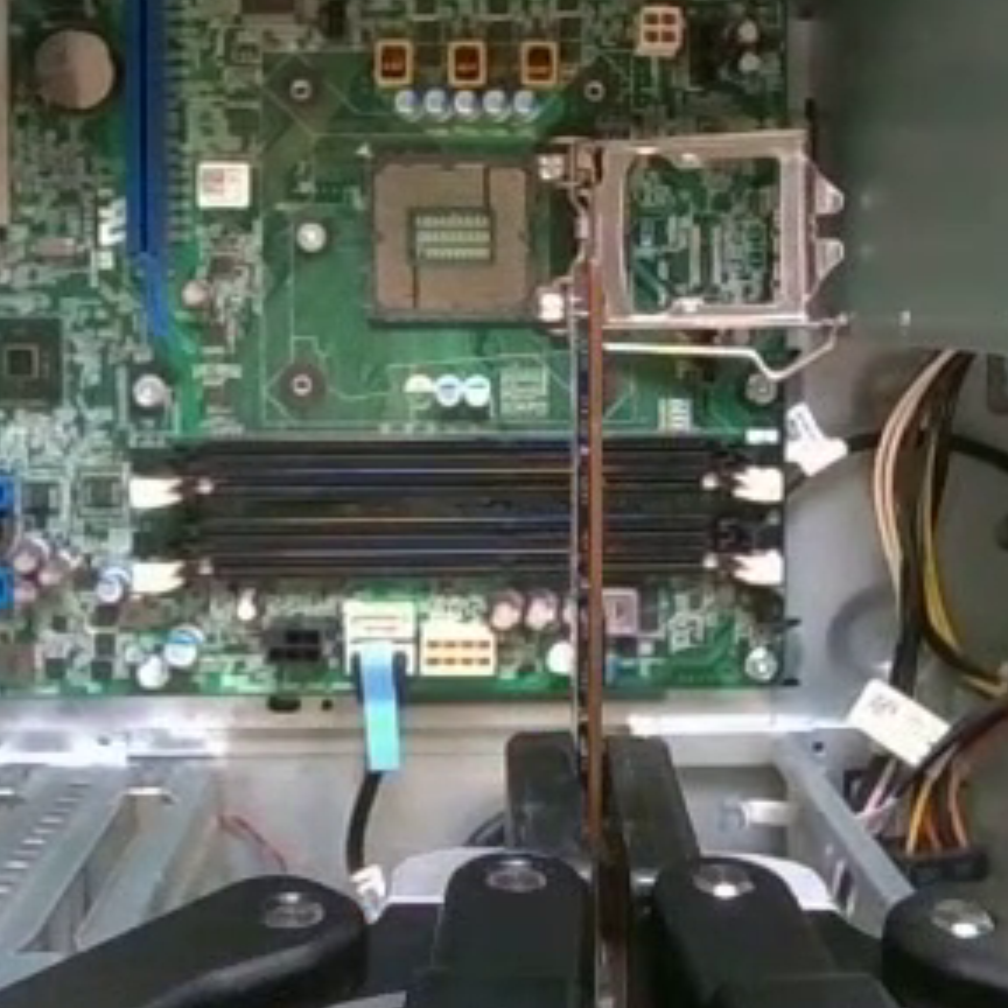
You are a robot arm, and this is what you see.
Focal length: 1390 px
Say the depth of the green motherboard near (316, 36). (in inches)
13.8in

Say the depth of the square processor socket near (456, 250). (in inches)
13.9in

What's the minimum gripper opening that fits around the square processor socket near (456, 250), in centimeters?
4.0cm

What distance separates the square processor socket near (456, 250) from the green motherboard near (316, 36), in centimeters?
6.5cm

